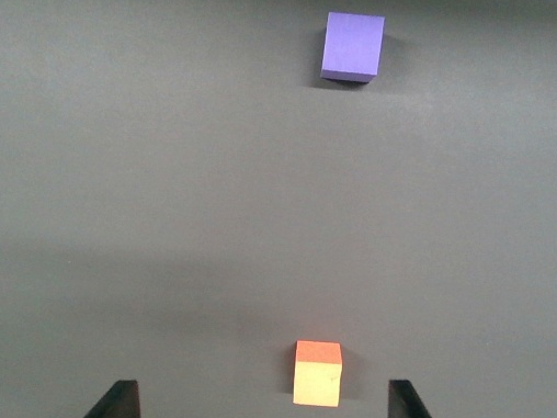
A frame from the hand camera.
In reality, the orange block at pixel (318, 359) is 0.058 metres wide.
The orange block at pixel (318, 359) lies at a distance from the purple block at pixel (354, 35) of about 0.395 metres.
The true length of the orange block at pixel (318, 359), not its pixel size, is 0.082 metres.
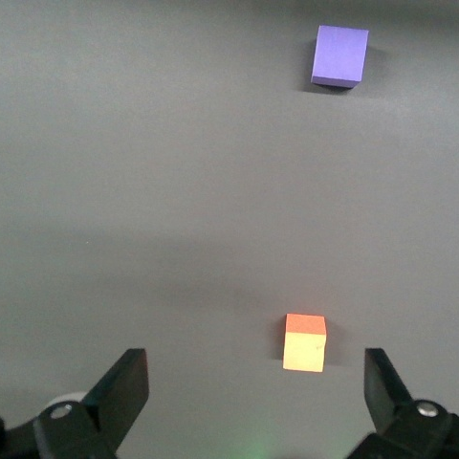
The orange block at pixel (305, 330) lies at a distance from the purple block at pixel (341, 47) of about 0.394 metres.
